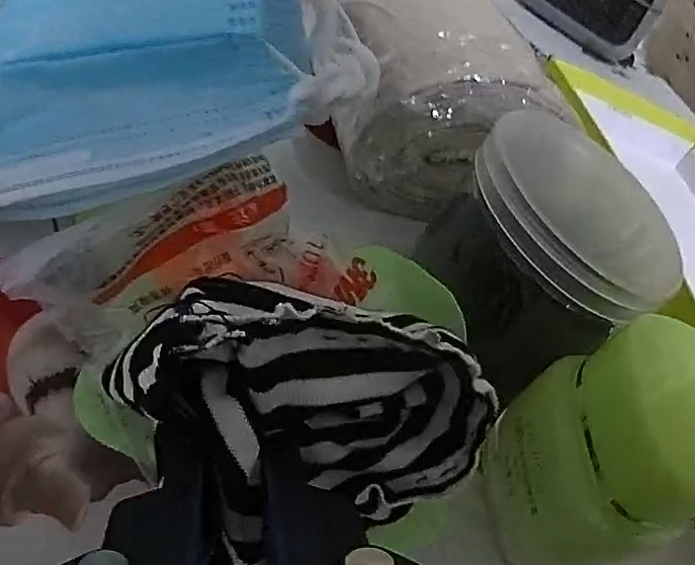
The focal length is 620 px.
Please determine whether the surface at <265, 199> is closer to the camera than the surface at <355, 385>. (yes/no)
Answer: no
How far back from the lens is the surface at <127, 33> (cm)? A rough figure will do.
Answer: 11 centimeters
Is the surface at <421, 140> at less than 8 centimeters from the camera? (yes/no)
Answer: no
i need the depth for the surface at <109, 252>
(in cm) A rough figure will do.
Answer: 13 centimeters
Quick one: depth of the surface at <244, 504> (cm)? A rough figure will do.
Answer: 10 centimeters
